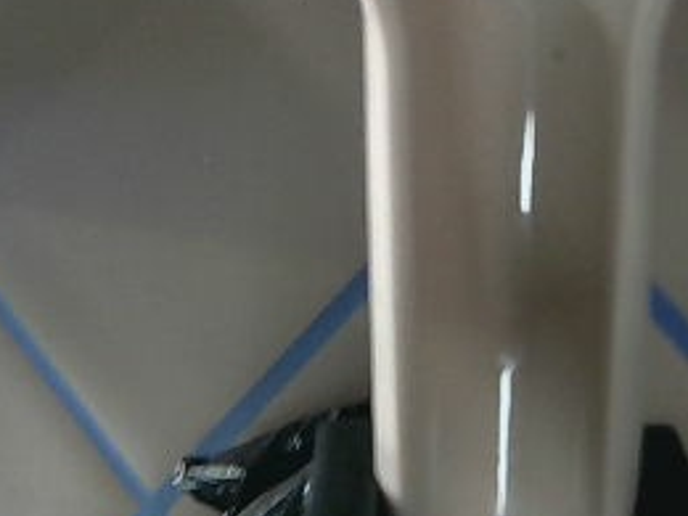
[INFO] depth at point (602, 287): 13.6cm.
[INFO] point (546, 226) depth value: 13.6cm.
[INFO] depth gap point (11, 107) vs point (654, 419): 12.4cm.
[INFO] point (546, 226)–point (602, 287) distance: 0.9cm.
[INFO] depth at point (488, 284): 13.9cm.
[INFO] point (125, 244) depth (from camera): 51.3cm.
